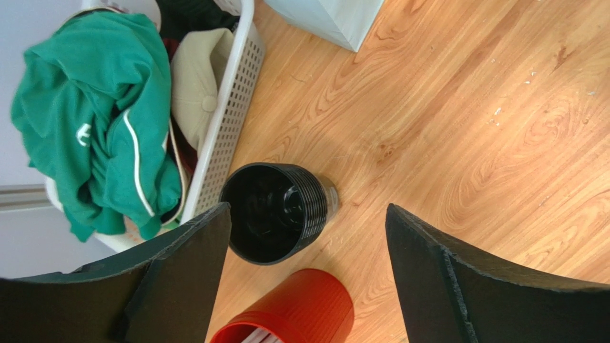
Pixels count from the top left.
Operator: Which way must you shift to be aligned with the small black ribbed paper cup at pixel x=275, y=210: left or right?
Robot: Should be left.
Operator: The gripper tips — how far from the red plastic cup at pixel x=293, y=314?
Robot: The fingertips are 18.3 cm from the red plastic cup at pixel x=293, y=314.
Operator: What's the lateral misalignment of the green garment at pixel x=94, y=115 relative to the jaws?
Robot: My estimate is 21.1 cm to the left.
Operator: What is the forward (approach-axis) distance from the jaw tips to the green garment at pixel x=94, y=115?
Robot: 15.3 cm.
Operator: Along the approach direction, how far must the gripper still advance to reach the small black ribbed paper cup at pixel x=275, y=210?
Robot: The small black ribbed paper cup at pixel x=275, y=210: 10.8 cm.
